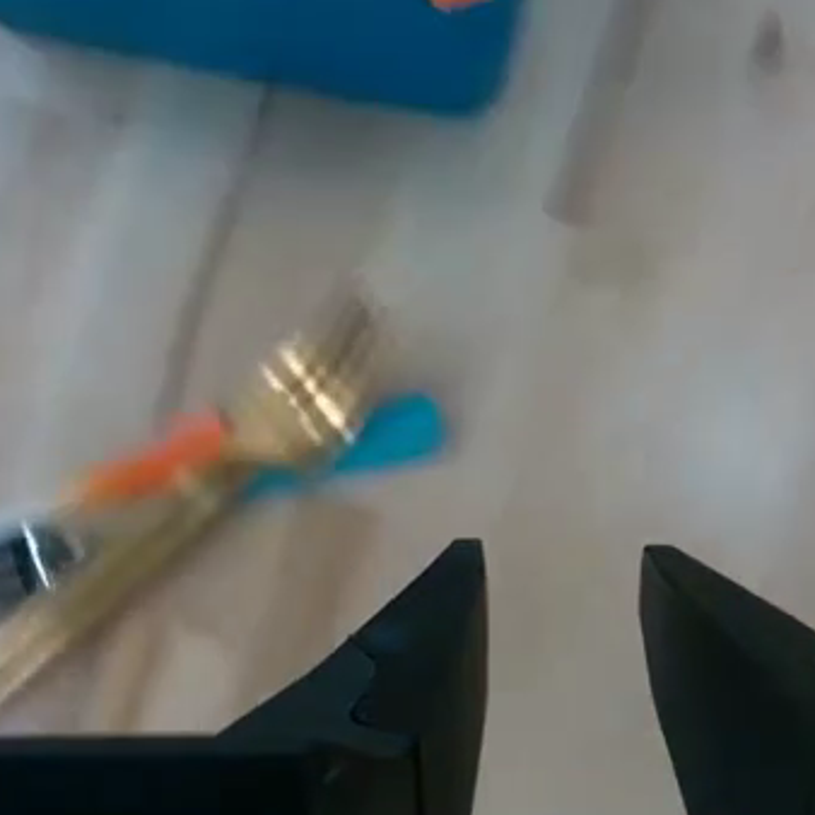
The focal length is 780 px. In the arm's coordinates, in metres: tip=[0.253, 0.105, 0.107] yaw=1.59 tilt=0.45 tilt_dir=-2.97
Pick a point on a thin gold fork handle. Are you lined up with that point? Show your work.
Thin gold fork handle: pixel (32, 640)
Going straight down, the gripper lands at: (562, 543)
Error right in the image ≈ -0.158 m
Error up in the image ≈ -0.029 m
Image right, in the arm's axes = (cos(yaw), sin(yaw)) = (cos(1.59), sin(1.59)) = (-0.019, 1.000)
Image up, in the arm's axes = (-sin(yaw), cos(yaw)) = (-1.000, -0.019)
Move = error right × image right + error up × image up = -0.158 × (-0.019, 1.000) + (-0.029) × (-1.000, -0.019) = (0.032, -0.157) m
Target = tip + move = (0.253, 0.105) + (0.032, -0.157) = (0.285, -0.052) m
Distance to move = √(0.032² + (-0.157)²) = 0.160 m
Lined up (within 0.02 m)? 0.160 ≥ 0.02, so no
